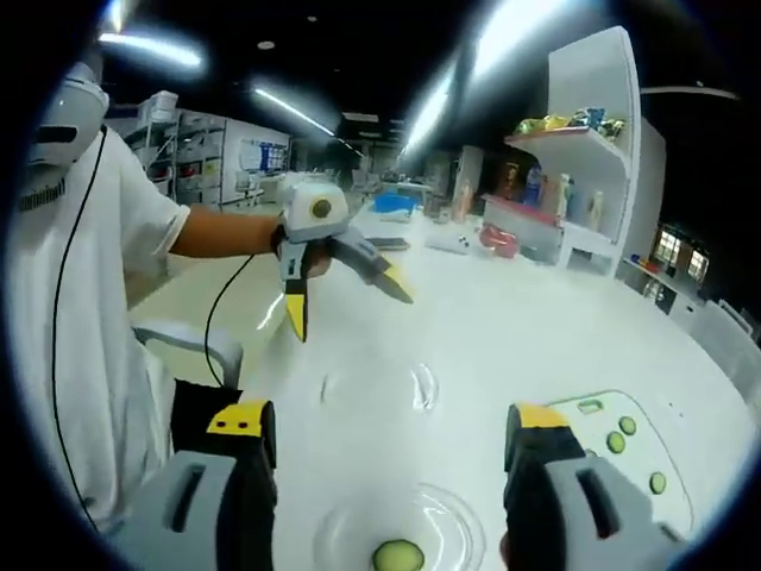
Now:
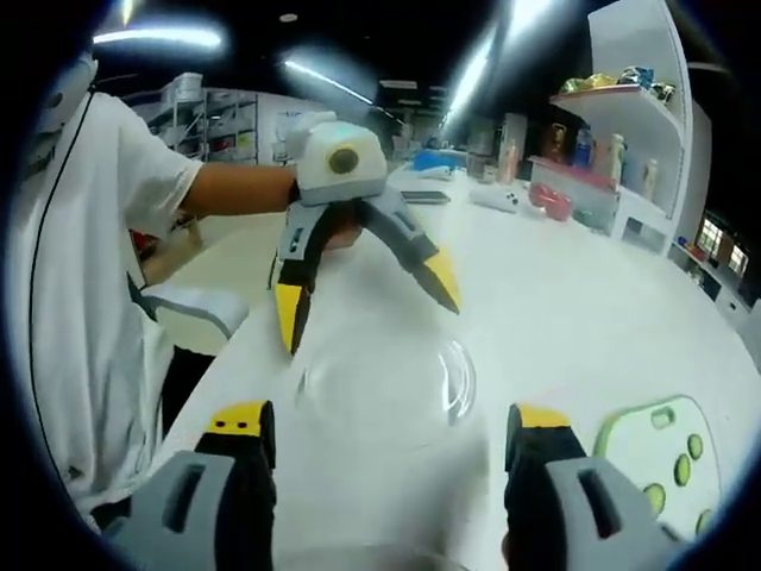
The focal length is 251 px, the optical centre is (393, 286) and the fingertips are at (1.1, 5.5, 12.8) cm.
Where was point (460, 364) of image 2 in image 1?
[426, 376]
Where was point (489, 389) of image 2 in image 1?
[446, 395]
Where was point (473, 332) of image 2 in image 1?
[432, 351]
